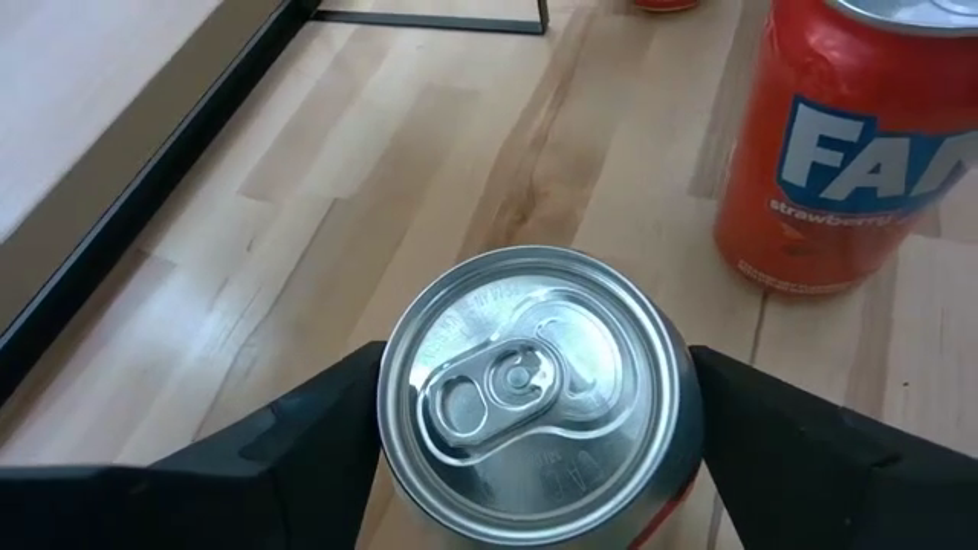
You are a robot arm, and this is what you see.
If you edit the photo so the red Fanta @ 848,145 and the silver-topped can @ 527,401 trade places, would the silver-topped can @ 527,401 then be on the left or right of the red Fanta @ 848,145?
Right.
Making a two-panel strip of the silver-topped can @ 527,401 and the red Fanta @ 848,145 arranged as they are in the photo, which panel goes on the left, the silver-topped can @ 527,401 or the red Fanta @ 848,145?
The silver-topped can.
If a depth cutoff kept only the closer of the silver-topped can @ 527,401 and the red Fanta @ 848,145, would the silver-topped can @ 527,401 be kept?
Yes.
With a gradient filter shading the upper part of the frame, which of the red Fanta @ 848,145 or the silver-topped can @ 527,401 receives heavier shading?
The red Fanta.
